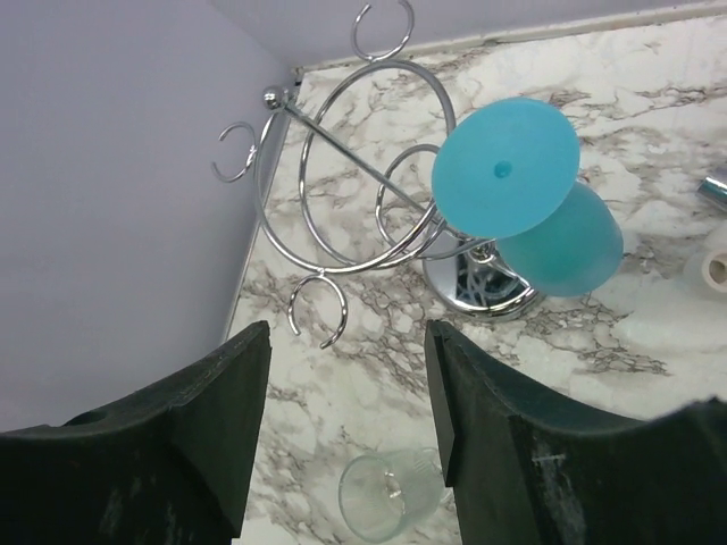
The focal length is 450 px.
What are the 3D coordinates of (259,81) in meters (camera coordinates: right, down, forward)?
(-0.172, -0.312, 0.710)

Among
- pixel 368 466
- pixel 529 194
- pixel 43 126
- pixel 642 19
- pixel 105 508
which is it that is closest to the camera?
pixel 105 508

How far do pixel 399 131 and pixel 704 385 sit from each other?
16.69 inches

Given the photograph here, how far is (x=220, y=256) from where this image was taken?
0.705 meters

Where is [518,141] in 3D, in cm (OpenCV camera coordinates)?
(7.7, -6.8, 22.5)

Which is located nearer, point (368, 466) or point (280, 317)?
point (368, 466)

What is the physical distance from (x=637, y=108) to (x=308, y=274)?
16.61 inches

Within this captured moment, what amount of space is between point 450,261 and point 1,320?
1.667 ft

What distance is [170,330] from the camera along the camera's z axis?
2.167 ft

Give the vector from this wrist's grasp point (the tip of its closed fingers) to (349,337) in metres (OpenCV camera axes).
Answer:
(-0.016, 0.058, 0.405)

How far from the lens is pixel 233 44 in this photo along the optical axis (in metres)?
0.664

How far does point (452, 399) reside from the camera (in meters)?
0.111

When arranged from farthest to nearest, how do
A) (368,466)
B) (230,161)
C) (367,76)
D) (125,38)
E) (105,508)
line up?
1. (230,161)
2. (367,76)
3. (125,38)
4. (368,466)
5. (105,508)

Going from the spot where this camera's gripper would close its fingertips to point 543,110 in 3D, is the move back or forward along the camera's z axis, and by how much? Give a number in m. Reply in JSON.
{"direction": "forward", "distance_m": 0.069}

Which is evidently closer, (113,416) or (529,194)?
(113,416)

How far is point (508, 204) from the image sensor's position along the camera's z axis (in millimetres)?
222

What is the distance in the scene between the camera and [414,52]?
0.594m

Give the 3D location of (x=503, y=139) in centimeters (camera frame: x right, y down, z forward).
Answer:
(7.1, -7.1, 23.0)

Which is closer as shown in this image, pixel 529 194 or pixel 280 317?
pixel 529 194

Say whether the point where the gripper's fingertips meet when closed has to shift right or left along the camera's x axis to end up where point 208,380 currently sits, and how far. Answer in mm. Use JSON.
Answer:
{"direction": "left", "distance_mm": 28}

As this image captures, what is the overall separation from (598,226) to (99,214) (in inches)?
22.08

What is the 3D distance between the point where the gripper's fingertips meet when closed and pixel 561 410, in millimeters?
84

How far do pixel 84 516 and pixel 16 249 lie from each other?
22.53 inches

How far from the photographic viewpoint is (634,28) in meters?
0.439

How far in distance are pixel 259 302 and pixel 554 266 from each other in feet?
1.515

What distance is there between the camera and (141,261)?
0.609 m

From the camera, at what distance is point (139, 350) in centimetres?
62.9
